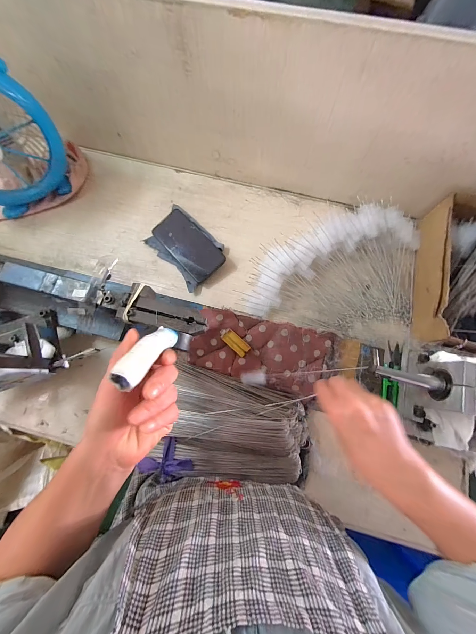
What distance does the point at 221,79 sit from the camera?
38.5 centimetres

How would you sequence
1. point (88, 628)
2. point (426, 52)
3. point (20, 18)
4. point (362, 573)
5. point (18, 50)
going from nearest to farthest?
point (88, 628) → point (362, 573) → point (426, 52) → point (20, 18) → point (18, 50)

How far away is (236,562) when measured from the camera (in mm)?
201

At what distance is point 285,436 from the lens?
38.5cm

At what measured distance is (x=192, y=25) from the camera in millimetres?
329

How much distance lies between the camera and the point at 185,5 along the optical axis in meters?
0.313

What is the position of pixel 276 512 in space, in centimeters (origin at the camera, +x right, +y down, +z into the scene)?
(4.0, 20.5, 25.3)

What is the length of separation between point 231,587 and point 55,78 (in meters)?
0.762

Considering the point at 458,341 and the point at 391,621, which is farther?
the point at 458,341

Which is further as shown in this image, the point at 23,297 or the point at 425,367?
the point at 23,297

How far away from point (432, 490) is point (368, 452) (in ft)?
0.200

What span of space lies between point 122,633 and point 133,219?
58.7 centimetres

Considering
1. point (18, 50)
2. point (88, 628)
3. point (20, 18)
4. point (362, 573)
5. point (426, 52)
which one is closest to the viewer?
point (88, 628)

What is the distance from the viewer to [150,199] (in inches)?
21.62

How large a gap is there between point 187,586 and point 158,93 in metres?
0.663

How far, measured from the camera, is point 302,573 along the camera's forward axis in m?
0.197

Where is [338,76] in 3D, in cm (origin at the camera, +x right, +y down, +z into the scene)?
(14.1, -33.8, 34.1)

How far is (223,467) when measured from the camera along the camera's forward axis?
40.5cm

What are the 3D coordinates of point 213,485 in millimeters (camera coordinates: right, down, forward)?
(-30, 209, 301)

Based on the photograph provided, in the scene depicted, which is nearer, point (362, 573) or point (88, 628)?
point (88, 628)

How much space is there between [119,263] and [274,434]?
454 mm

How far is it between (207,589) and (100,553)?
0.415 ft

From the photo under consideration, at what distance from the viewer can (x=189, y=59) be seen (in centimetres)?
36.9
